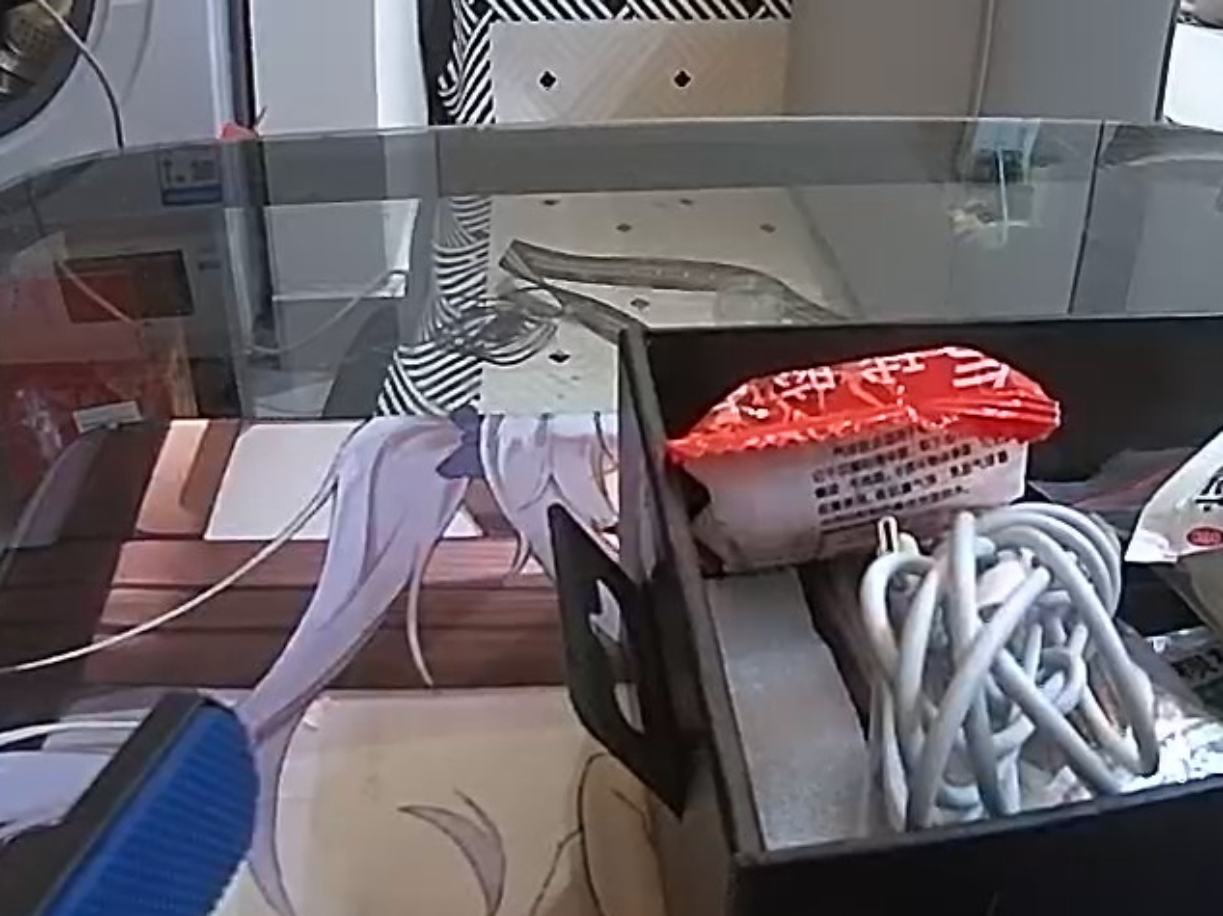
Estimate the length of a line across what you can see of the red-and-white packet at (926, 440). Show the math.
True span ≈ 5.8 cm
Opposite edges: (698, 483), (1058, 416)
Span in pixels = √((1058 − 698)² + (483 − 416)²) = 366 px
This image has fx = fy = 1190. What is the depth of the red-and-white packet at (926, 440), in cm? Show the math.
Distance = focal length × true span / span in pixels = 1190 × 5.8 / 366 = 18.9 cm
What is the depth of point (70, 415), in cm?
31.3
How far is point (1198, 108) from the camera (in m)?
1.066
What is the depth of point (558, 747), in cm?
22.1
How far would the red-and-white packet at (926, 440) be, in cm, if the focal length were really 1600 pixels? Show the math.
Distance = focal length × true span / span in pixels = 1600 × 5.8 / 366 = 25.4 cm
